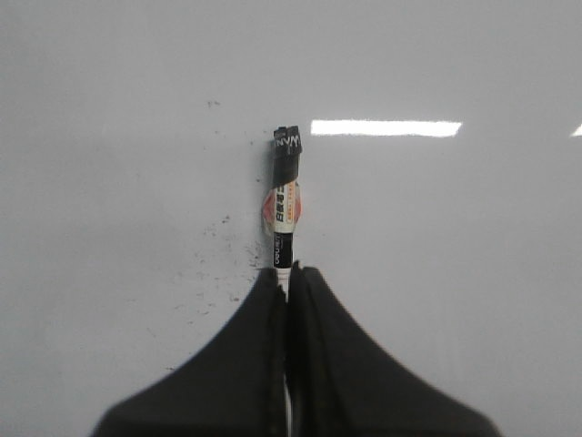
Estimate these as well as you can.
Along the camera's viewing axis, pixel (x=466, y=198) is 35.8 cm out.
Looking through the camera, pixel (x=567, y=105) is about 34.6 cm away.
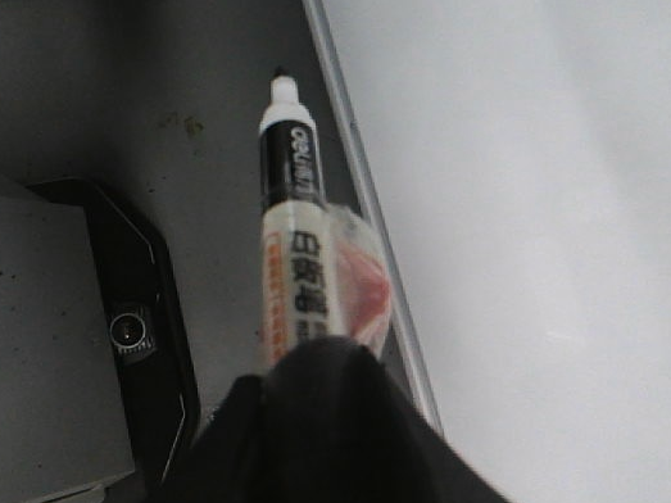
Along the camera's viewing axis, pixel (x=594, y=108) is 32.1 cm out.
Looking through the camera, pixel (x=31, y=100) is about 101.6 cm away.
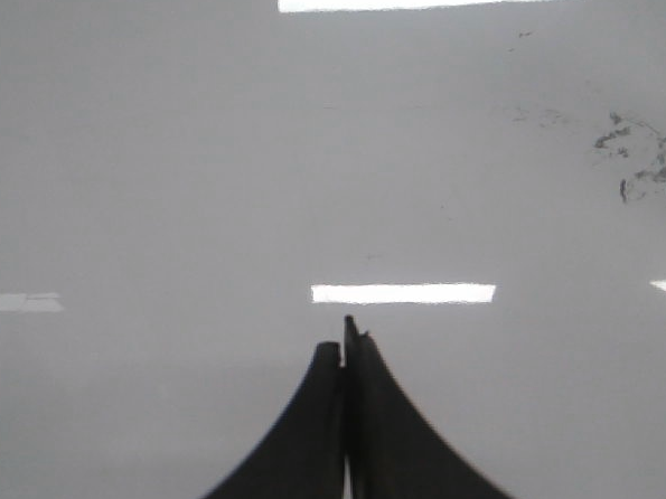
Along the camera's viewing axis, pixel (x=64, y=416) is 34.2 cm out.
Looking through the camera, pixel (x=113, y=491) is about 33.2 cm away.
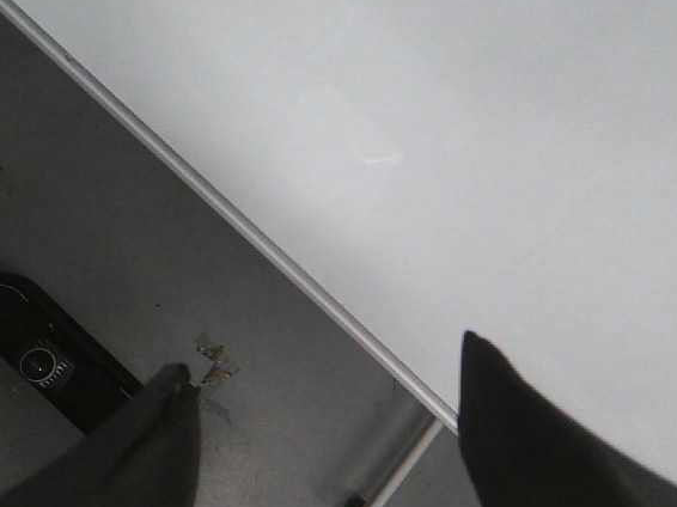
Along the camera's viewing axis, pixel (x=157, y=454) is 9.0 cm out.
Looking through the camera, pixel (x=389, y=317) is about 45.2 cm away.
